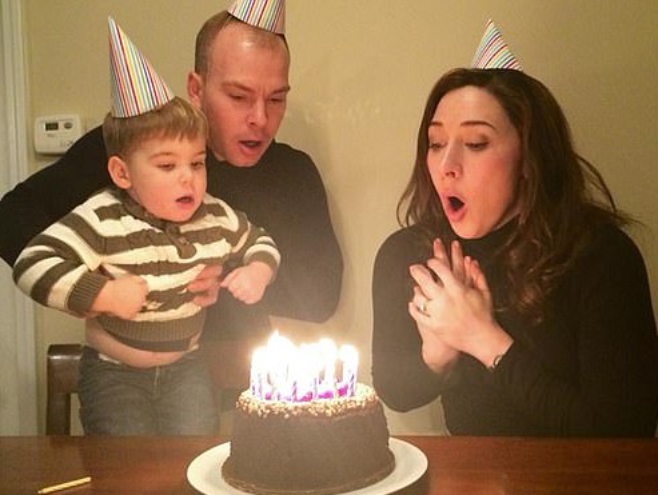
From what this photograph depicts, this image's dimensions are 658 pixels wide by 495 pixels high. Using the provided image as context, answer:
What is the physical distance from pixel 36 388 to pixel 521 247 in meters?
1.10

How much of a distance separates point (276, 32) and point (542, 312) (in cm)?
73

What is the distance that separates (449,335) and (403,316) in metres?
0.11

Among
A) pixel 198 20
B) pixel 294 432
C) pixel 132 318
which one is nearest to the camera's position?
pixel 294 432

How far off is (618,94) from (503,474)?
2.69 ft

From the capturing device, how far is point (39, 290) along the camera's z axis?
3.91 feet

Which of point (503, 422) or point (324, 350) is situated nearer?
point (324, 350)

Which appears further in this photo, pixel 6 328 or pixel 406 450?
pixel 6 328

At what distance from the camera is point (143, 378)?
4.25 feet

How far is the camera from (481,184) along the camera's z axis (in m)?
1.29

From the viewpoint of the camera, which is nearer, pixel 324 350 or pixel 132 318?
pixel 324 350

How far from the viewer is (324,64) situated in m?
1.44

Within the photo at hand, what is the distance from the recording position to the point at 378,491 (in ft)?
2.74

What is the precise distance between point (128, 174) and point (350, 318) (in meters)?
0.53

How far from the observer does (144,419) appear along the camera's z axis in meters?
1.29

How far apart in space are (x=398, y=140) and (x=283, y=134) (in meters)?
0.24

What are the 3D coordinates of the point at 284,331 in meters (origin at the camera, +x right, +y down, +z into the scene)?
(-0.09, 0.17, 1.43)

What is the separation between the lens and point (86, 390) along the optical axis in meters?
1.34

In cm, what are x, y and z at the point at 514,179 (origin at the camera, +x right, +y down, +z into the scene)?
(34, -12, 128)

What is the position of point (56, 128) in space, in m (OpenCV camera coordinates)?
(-0.59, -0.26, 1.51)

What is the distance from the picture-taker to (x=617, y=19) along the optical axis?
1.38 metres

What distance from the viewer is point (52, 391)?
144 cm

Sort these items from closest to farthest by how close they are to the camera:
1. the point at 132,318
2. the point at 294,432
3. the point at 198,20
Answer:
the point at 294,432 → the point at 132,318 → the point at 198,20
